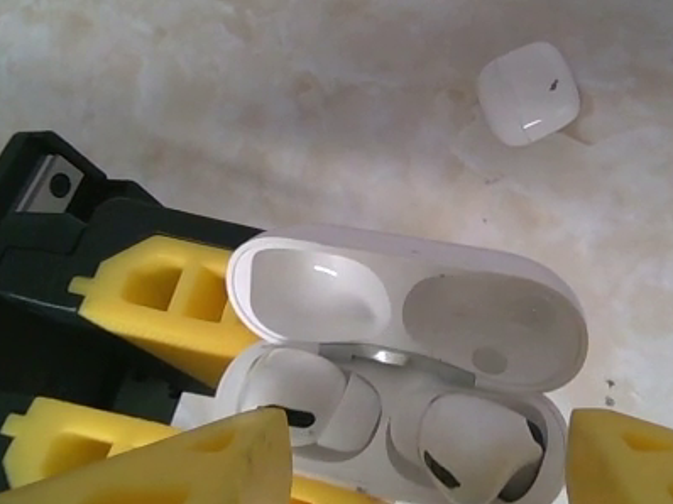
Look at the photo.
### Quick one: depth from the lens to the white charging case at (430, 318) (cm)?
10.6

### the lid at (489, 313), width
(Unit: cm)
1.9

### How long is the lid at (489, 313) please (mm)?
59

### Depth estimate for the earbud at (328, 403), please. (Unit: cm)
10.7

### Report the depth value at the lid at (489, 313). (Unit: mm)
103

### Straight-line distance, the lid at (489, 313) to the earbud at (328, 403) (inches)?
1.2

